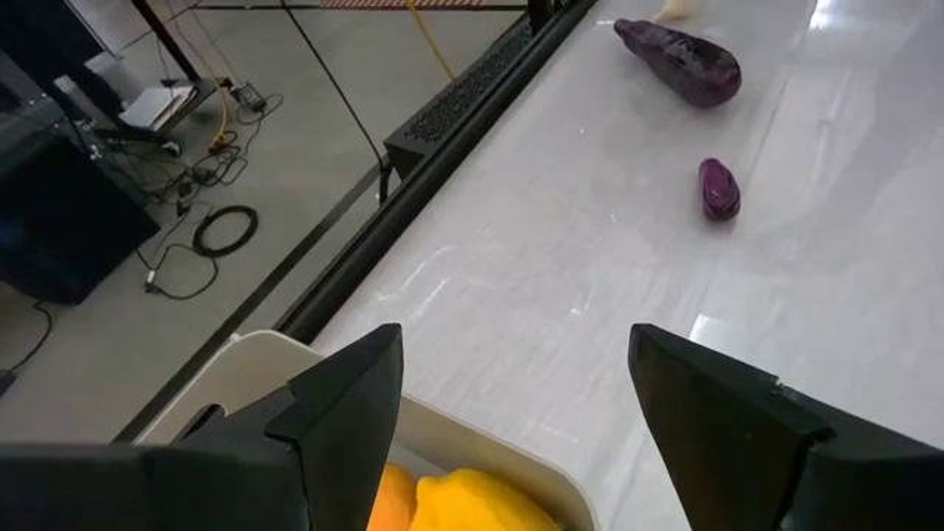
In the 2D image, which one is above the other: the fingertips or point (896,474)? the fingertips
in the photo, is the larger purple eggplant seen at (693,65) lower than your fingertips no
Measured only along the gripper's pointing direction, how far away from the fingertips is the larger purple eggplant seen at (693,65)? 31.4 centimetres
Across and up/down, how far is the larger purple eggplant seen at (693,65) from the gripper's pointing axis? 16.2 centimetres to the right and 8.0 centimetres up
